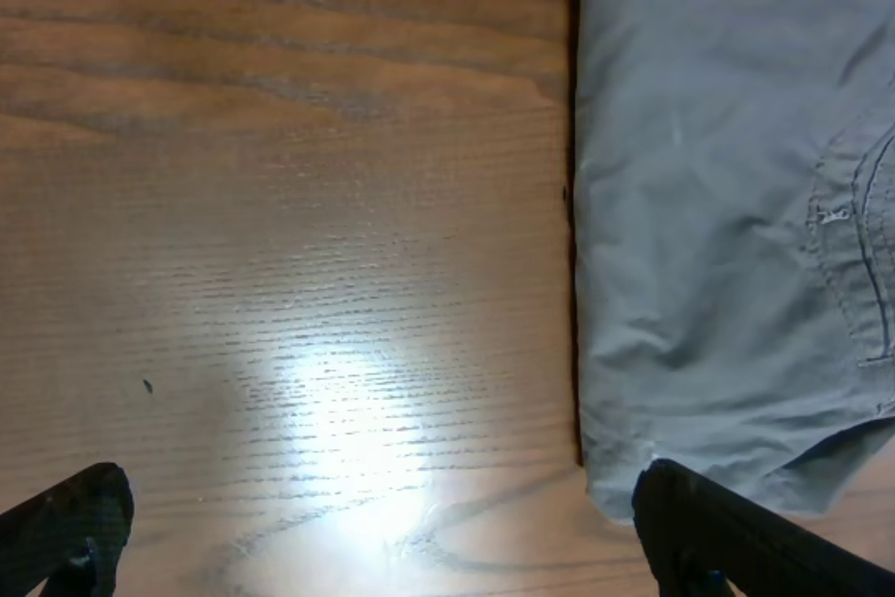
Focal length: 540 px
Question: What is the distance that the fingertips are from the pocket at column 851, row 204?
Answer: 29.3cm, roughly.

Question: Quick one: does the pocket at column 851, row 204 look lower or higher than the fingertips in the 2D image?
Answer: The pocket at column 851, row 204 is higher in the 2D image.

